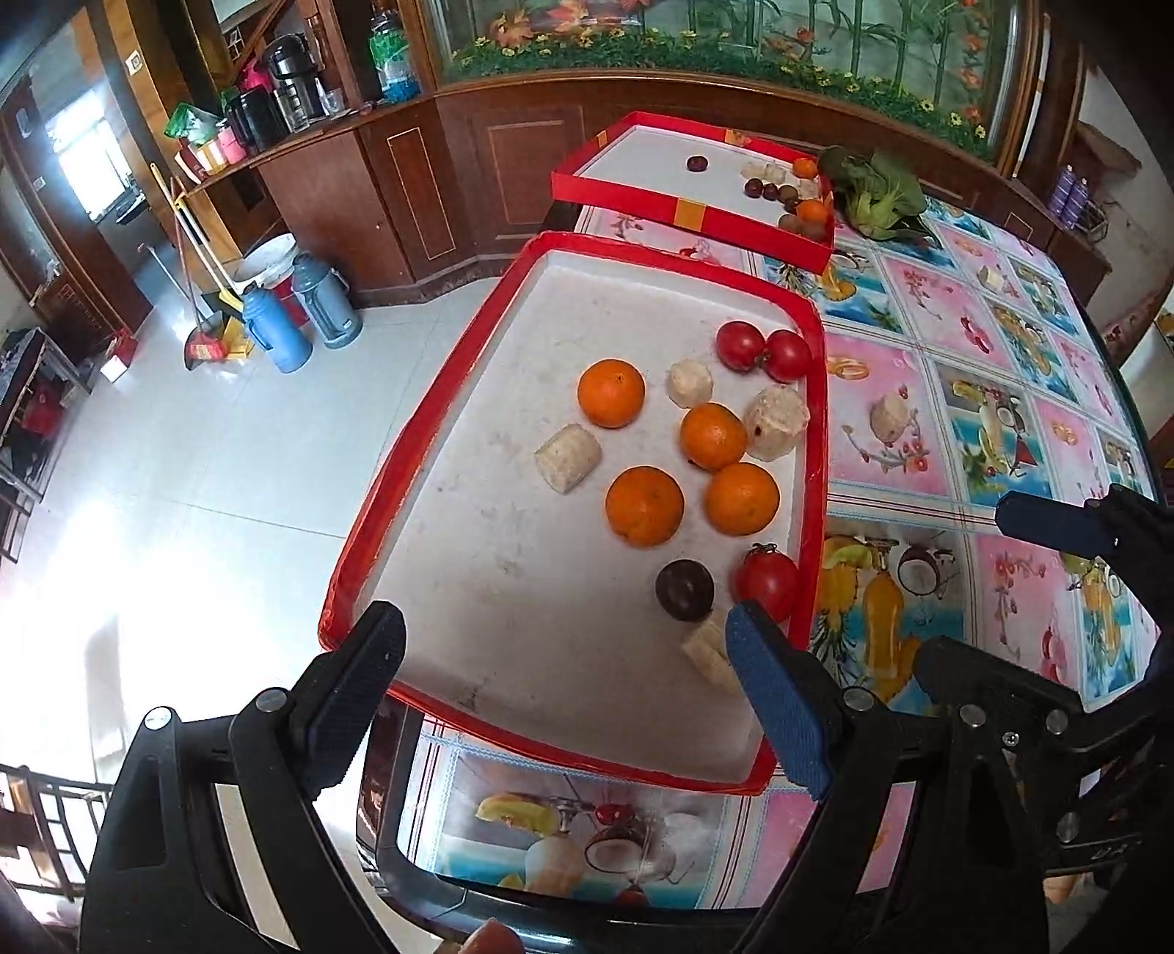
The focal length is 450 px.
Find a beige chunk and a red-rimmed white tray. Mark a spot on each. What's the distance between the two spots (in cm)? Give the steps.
Beige chunk: at (572, 452), depth ≈ 21.5 cm
Red-rimmed white tray: at (544, 643), depth ≈ 19.3 cm
Difference in the image plane ≈ 8.8 cm
Depth difference = 21.5 − 19.3 = 2.2 cm
Total distance = √(difference in the image plane² + depth difference²) = √(8.8² + 2.2²) = 9.1 cm
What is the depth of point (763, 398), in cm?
22.2
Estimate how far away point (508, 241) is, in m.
1.402
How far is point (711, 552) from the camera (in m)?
0.211
